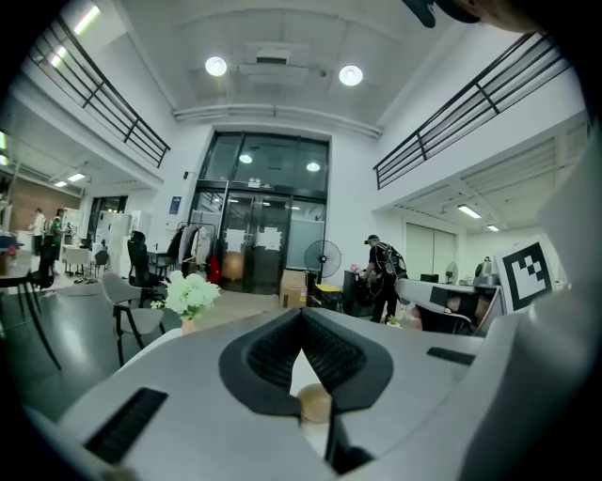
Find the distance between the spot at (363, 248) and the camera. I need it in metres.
About 3.57 metres
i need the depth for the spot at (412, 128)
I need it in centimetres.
About 226 centimetres
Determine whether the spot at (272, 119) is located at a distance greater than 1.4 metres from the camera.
Yes
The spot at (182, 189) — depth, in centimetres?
About 300 centimetres
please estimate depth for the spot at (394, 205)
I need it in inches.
About 121 inches
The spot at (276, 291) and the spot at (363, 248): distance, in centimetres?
About 253 centimetres
